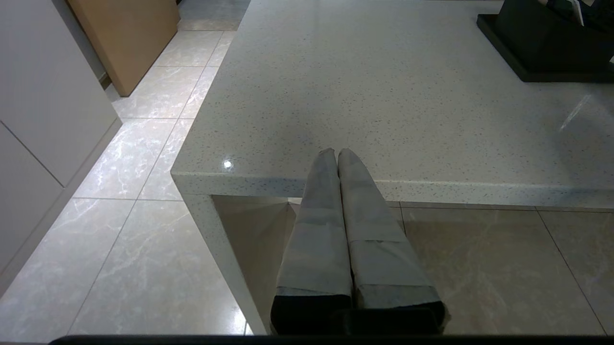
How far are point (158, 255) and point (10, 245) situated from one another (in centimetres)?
58.5

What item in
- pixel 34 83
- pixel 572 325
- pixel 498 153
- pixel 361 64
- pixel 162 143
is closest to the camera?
pixel 498 153

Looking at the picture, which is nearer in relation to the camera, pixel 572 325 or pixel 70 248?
pixel 572 325

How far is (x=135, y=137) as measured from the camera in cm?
187.4

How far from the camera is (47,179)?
143.1 cm

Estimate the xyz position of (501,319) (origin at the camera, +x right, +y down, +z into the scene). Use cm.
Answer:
(68.2, 51.6, 112.1)

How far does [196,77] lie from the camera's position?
7.789 ft

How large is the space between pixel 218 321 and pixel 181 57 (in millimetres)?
2257

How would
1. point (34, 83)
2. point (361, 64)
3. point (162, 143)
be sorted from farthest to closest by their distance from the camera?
point (162, 143) → point (34, 83) → point (361, 64)

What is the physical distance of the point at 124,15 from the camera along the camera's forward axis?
7.097 ft

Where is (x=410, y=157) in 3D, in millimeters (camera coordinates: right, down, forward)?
(128, -25, 404)

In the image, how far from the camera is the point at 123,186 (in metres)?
1.616

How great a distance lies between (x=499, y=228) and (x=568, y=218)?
32.2 cm

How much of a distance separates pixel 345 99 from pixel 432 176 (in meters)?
0.188

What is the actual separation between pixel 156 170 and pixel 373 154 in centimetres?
157.9

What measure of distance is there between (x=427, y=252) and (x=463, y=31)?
90.6 cm

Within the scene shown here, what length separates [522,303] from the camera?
1.159 m

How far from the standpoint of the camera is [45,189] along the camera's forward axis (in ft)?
4.661

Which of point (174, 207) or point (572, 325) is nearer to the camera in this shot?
point (572, 325)

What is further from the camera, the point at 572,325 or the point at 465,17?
the point at 572,325

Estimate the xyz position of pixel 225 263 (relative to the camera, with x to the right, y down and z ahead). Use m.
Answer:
(-0.154, 0.157, 0.559)

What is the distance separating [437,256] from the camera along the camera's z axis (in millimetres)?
1287

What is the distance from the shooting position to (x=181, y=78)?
7.815 feet
